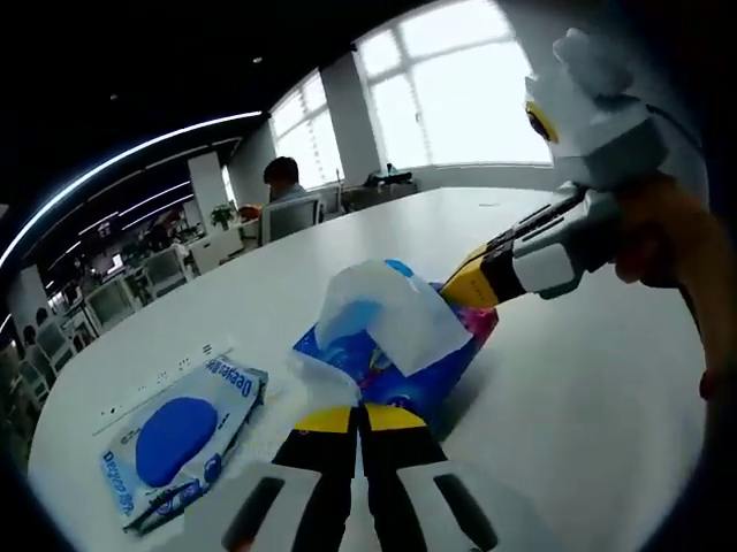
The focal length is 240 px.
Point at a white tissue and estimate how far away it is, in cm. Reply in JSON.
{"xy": [372, 298], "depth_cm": 13.6}
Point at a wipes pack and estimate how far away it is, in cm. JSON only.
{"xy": [192, 443], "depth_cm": 13.3}
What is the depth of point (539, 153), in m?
1.202
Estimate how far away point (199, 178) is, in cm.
416.5
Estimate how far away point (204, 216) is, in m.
4.401
